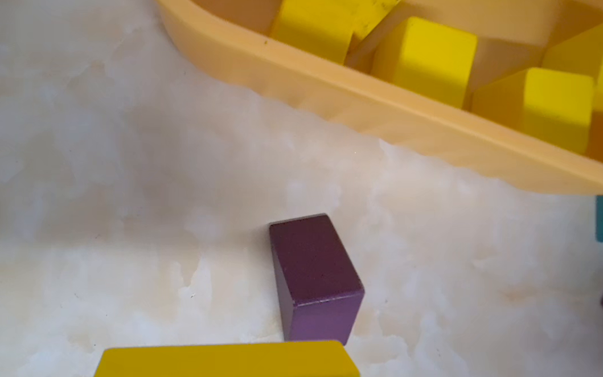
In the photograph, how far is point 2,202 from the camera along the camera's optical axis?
0.142 metres

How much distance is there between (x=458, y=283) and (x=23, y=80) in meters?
0.220

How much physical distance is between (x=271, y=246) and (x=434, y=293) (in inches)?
3.24

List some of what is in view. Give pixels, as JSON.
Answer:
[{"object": "tub", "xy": [378, 118]}]

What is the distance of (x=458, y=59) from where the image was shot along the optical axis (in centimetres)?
17.2

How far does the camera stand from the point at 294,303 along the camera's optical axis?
148 mm

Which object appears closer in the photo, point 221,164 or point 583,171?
point 583,171

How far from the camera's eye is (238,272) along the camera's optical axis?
0.170m

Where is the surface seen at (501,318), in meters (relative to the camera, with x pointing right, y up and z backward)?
(0.094, -0.061, -0.207)

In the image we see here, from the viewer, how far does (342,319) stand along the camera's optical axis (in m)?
0.162

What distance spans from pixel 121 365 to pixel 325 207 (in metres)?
0.121

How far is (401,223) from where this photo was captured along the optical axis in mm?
196

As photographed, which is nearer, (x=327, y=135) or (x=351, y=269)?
(x=351, y=269)

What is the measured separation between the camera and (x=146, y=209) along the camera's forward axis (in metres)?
0.160

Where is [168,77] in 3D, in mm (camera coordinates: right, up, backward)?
(-61, 47, -168)

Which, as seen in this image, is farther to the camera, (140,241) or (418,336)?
(418,336)

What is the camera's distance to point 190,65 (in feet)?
0.561
